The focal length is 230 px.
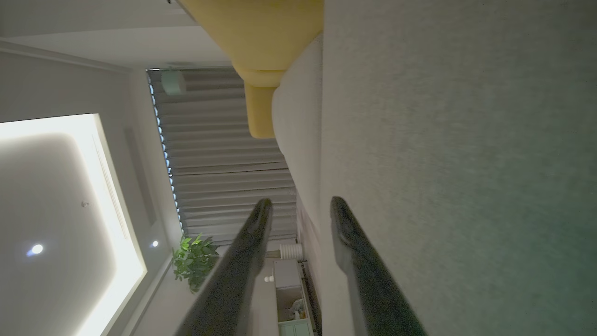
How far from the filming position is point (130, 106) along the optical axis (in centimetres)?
322.5

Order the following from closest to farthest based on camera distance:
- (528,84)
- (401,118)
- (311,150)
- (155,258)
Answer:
(528,84), (401,118), (311,150), (155,258)

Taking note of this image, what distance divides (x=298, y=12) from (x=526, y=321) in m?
0.605

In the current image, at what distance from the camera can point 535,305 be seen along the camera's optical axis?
0.085 metres

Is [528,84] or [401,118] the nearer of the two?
[528,84]

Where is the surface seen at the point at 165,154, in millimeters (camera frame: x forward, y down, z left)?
(3583, -211, 2055)

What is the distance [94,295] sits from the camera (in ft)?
7.271

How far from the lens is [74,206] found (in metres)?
2.142

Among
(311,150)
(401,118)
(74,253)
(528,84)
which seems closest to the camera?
(528,84)

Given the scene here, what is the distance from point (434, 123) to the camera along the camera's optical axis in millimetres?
132

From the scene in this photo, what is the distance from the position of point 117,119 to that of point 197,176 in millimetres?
1281

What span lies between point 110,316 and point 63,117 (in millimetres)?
2035

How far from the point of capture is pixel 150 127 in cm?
341.6

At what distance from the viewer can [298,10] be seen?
0.522 m

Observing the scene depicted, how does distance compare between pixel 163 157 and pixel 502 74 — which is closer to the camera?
pixel 502 74

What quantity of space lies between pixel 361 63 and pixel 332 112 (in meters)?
0.105

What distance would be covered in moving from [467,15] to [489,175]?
0.076 meters

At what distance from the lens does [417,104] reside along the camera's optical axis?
0.146 meters

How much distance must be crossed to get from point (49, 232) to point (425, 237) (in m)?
2.852

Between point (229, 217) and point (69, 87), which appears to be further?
point (229, 217)

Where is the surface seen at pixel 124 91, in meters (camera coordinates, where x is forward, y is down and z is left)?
(3.118, -1.032, 2.335)

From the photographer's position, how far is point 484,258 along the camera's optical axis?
0.106 metres

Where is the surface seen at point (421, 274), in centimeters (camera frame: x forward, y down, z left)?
(14.5, 7.0, -8.1)
